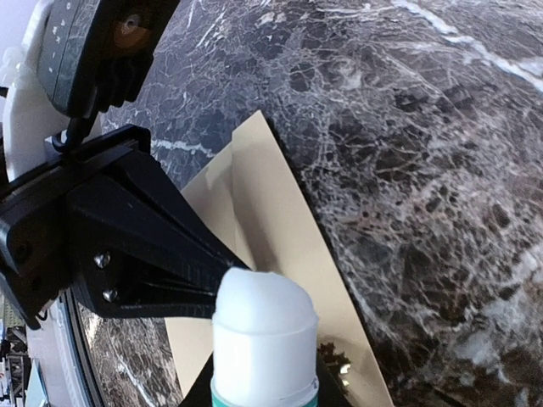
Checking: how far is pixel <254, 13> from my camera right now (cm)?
About 17.4 cm

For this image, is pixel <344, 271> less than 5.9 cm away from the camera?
Nope

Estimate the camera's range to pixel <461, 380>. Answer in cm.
About 6.2 cm

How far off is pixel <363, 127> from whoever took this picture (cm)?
About 10.5 cm

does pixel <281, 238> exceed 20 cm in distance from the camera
Nope

